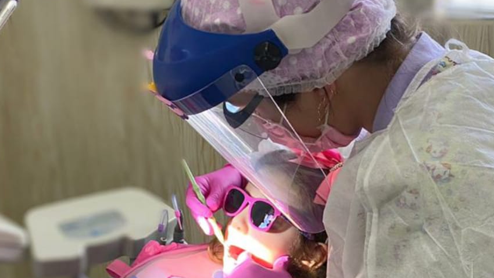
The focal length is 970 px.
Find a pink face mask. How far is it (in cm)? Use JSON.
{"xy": [309, 142], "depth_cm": 137.0}
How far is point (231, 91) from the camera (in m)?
1.261
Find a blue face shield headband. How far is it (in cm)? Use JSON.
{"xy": [211, 66], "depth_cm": 123.6}
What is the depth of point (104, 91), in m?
0.900
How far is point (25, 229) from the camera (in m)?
0.883
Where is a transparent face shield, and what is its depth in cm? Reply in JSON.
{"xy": [267, 153], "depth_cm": 143.1}
